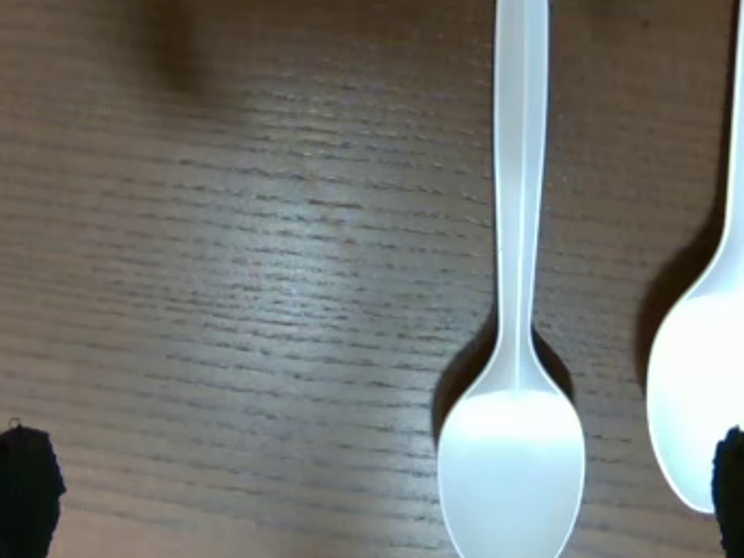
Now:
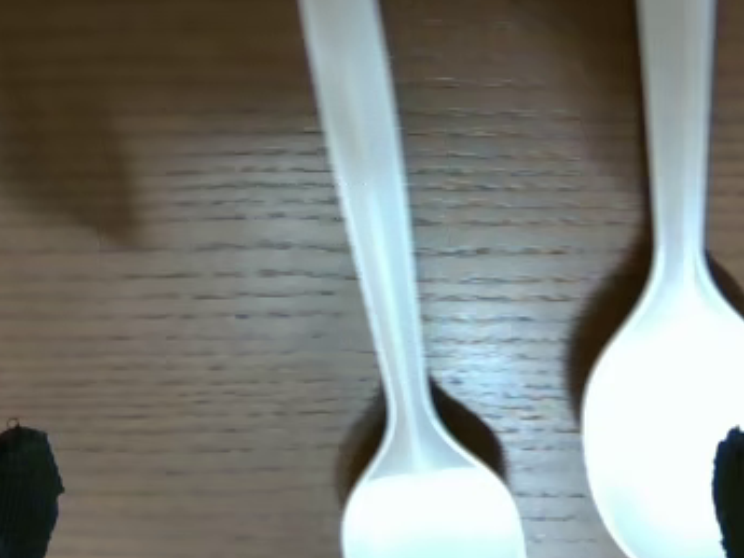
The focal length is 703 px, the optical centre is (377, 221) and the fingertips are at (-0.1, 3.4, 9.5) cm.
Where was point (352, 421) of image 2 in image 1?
[457, 350]
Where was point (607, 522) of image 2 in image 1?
[655, 456]
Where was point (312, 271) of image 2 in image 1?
[449, 216]
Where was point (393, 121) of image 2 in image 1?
[546, 110]
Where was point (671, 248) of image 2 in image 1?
[734, 236]
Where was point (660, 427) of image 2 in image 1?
[705, 384]
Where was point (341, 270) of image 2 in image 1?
[474, 218]
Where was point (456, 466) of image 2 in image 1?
[547, 392]
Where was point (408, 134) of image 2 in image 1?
[551, 119]
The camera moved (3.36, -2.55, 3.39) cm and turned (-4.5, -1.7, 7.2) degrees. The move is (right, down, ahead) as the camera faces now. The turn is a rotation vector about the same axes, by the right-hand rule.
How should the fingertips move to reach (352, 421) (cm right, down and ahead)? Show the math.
In image 1: (457, 350)
Lens distortion: small
Without the rotation = (457, 350) rotated by (4.5, 1.7, -7.2) degrees = (489, 282)
Shift in y = 282 - 421 = -139 px
Pixels from centre = 282 - 221 = 61 px
Depth = (focal length × move down - pixels from centre × move ahead) / shift = (703 × (-2.55) - 61 × 3.39) / (-139) = (-1792.65 - 206.79) / (-139) = -1999.44 / (-139) = 14.4 cm
Right of the camera = (x - centre x) × depth / focal length = (352 - 377) × 14.4 / 703 = -0.5 cm
Down from the camera = (y - centre y) × depth / focal length = (421 - 221) × 14.4 / 703 = 4.1 cm
From the fingertips = (right, down, depth) - fingertips = (-0.5, 4.1, 14.4) - (-0.1, 3.4, 9.5) = (-0.4, 0.7, 4.9) cm
Between the fingers? no
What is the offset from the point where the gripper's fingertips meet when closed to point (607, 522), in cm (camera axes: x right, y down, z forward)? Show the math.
In image 1: (655, 456)
Lens distortion: small
Without the rotation = (655, 456) rotated by (4.5, 1.7, -7.2) degrees = (697, 361)
Shift in y = 361 - 522 = -161 px
Pixels from centre = 361 - 221 = 140 px
Depth = (focal length × move down - pixels from centre × move ahead) / shift = (703 × (-2.55) - 140 × 3.39) / (-161) = (-1792.65 - 474.6) / (-161) = -2267.25 / (-161) = 14.1 cm
Right of the camera = (x - centre x) × depth / focal length = (607 - 377) × 14.1 / 703 = 4.6 cm
Down from the camera = (y - centre y) × depth / focal length = (522 - 221) × 14.1 / 703 = 6.0 cm
From the fingertips = (right, down, depth) - fingertips = (4.6, 6.0, 14.1) - (-0.1, 3.4, 9.5) = (4.7, 2.6, 4.6) cm
Between the fingers? no
